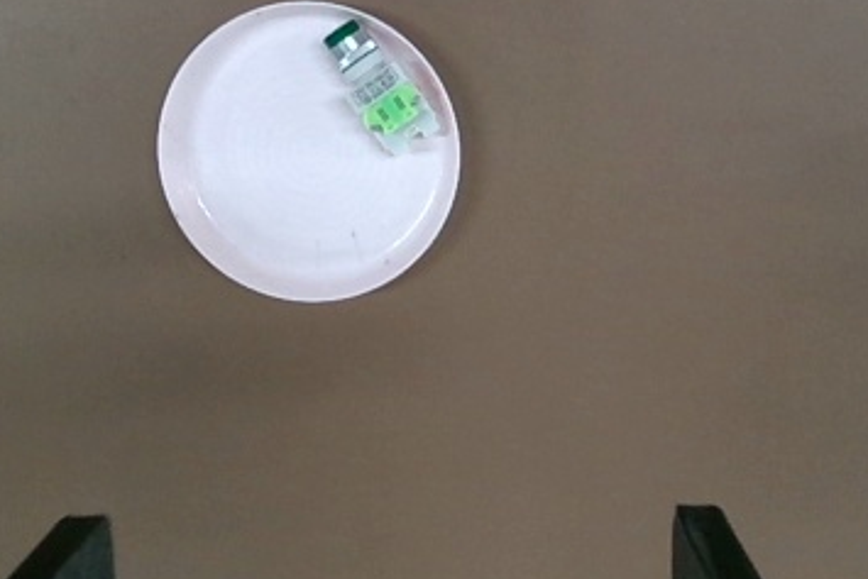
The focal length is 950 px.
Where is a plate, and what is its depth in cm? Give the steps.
Location: (287, 196)
Endpoints: (309, 1), (309, 301)
Size in the image = 301 − 1 = 300 px
True size ≈ 18.5 cm
Depth = focal length × true size ÷ size in the image = 950 × 18.5 ÷ 300 = 58.6 cm
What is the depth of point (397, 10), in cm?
57.4
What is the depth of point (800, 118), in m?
0.577
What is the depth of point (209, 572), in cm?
63.8
